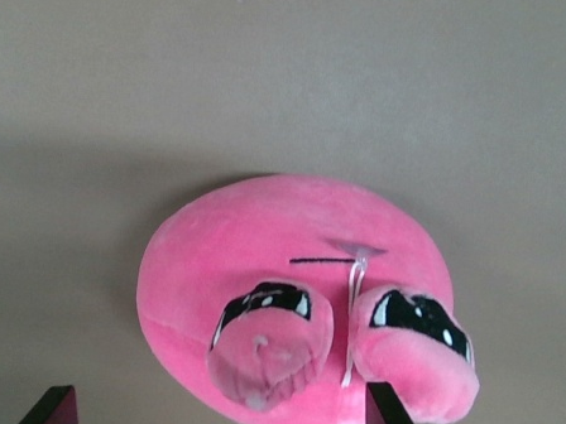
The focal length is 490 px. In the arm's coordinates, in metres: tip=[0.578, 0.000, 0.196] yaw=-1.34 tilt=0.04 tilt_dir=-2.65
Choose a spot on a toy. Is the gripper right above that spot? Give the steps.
Toy: at (292, 289)
Spot straight below the gripper: (224, 365)
Error right in the picture: about 0.028 m
Error up in the picture: about 0.021 m
Picture right, in the arm's axes = (cos(yaw), sin(yaw)) = (cos(-1.34), sin(-1.34)) = (0.229, -0.973)
Picture up, in the arm's axes = (-sin(yaw), cos(yaw)) = (0.973, 0.229)
Move = error right * picture right + error up * picture up = 0.028 * (0.229, -0.973) + 0.021 * (0.973, 0.229) = (0.027, -0.022) m
New position = tip + move = (0.578, 0.000) + (0.027, -0.022) = (0.605, -0.022) m
Length of the move = sqrt(0.027^2 + (-0.022)^2) = 0.035 m
Lined up (within 0.02 m)? 0.035 >= 0.02, so no
